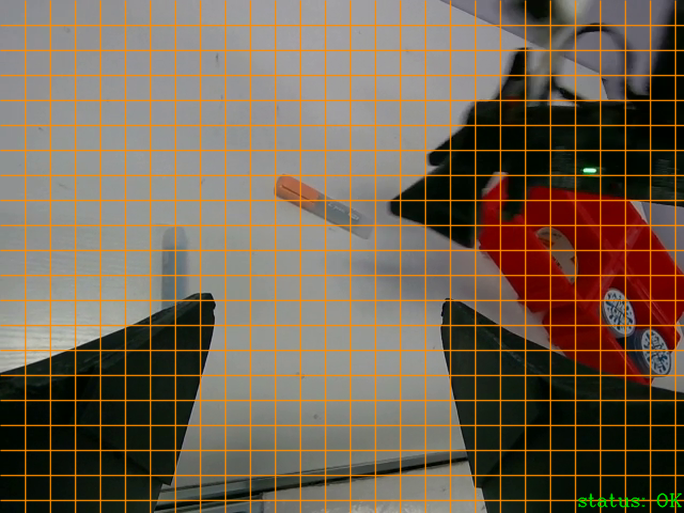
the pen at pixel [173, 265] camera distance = 37.2 cm
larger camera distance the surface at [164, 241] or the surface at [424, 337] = The surface at [424, 337]
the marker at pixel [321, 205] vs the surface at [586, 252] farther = The surface at [586, 252]
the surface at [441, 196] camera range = 30.2 cm
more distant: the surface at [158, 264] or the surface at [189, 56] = The surface at [189, 56]
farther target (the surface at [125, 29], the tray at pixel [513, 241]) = The tray at pixel [513, 241]
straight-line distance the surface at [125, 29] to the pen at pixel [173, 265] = 26.1 cm
